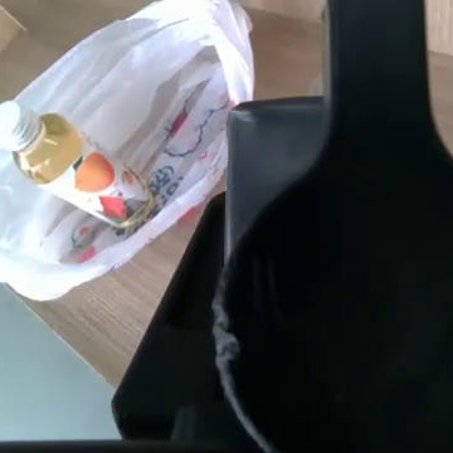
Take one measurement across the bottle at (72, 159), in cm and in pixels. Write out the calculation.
Real size ~ 6.1 cm
Opposite edges: (48, 190), (88, 139)
Size in the image = sqrt((88 - 48)**2 + (190 - 139)**2) = 65 px
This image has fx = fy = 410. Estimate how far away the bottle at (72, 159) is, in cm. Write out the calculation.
Distance = focal length * real size / size in the image = 410 * 6.1 / 65 = 38.5 cm
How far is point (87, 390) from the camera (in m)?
1.252
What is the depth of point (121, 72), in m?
0.473
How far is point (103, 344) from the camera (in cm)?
44.3
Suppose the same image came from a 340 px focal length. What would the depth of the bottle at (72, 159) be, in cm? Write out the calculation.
Distance = focal length * real size / size in the image = 340 * 6.1 / 65 = 31.9 cm
